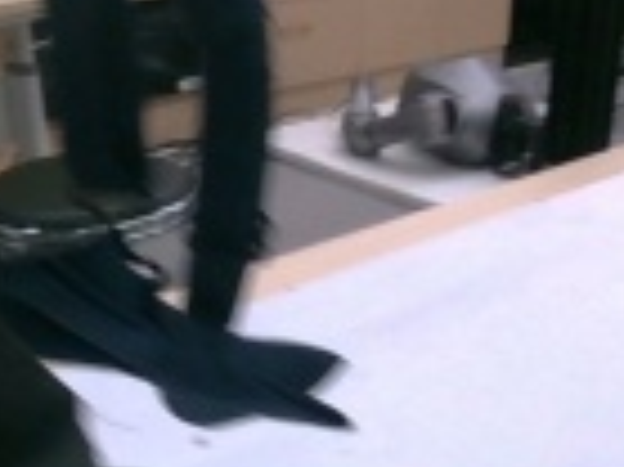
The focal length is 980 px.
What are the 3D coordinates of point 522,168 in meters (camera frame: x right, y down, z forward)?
(0.548, -0.163, 2.612)

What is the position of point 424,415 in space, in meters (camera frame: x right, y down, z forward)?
(0.046, 0.076, 0.401)

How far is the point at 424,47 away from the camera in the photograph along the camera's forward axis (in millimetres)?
3570

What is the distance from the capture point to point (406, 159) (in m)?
2.798

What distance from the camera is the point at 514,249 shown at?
564 millimetres

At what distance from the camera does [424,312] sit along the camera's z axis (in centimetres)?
49.1

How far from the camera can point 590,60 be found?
5.062 ft

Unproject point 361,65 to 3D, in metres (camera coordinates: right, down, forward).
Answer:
(0.163, -0.560, 3.411)

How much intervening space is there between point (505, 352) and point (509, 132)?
221.3 centimetres

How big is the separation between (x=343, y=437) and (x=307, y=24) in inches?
115.43

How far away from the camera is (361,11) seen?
10.976ft

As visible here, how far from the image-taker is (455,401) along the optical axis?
0.411 metres

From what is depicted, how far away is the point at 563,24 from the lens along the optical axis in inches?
61.57

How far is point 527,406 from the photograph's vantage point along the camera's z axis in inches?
15.97

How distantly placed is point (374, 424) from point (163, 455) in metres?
0.087
